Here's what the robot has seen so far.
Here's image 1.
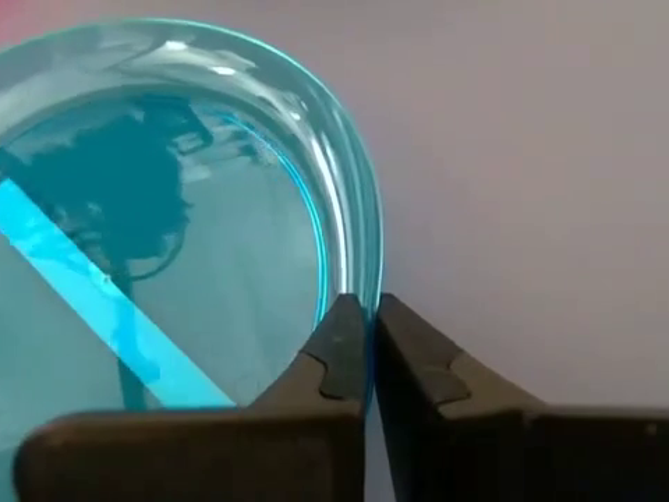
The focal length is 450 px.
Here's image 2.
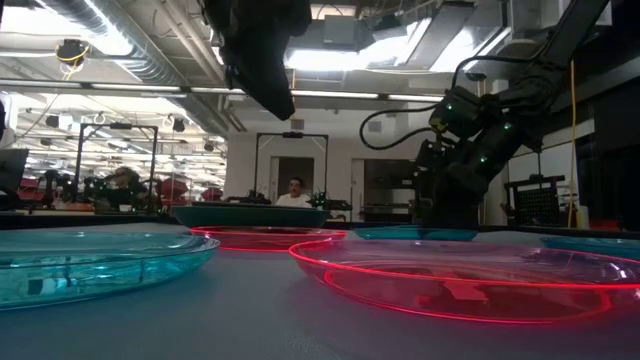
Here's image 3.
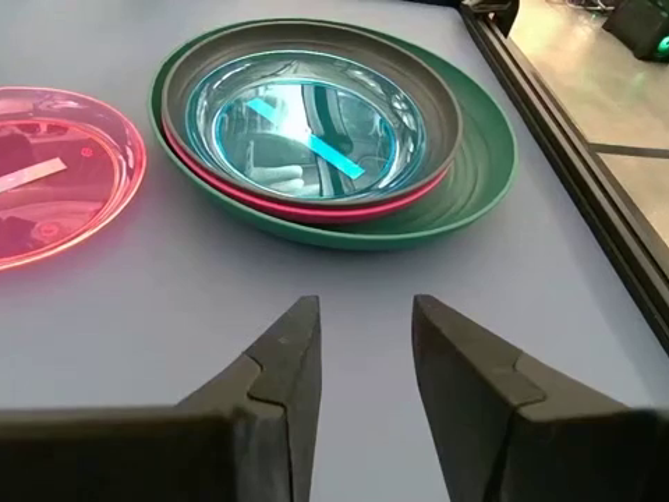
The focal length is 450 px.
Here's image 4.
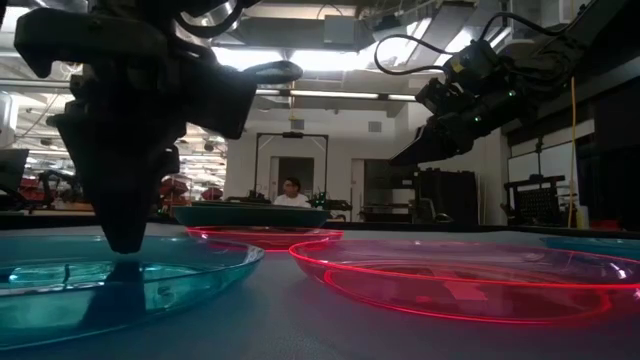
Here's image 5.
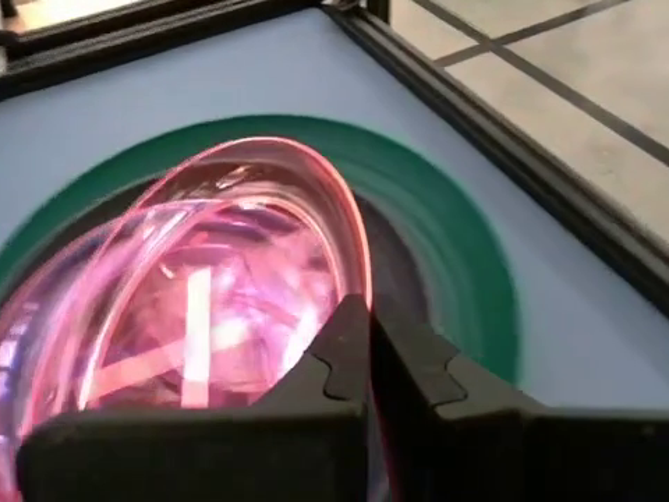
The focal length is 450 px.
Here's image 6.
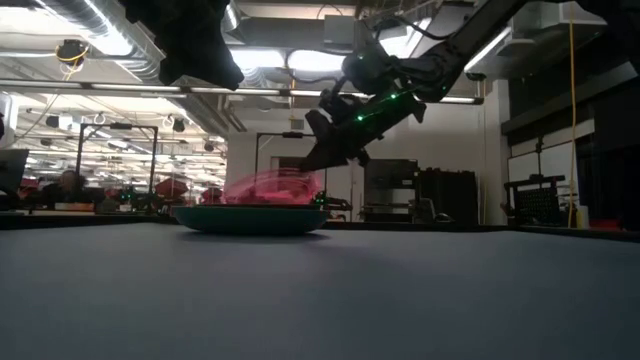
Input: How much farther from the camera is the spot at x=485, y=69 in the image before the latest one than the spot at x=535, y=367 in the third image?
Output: 169.3 centimetres
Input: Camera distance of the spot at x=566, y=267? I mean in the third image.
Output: about 31.5 centimetres
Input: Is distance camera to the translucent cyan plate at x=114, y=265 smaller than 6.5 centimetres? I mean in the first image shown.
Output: no
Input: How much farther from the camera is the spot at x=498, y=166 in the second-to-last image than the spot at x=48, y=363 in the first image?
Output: 17.3 centimetres
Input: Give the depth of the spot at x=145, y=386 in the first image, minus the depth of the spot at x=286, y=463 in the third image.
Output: 6.0 centimetres
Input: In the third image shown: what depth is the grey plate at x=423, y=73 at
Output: about 35.0 centimetres
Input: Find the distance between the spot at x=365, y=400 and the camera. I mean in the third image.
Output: about 22.8 centimetres
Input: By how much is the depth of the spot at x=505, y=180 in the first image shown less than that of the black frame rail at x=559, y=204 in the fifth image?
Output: 13.1 centimetres
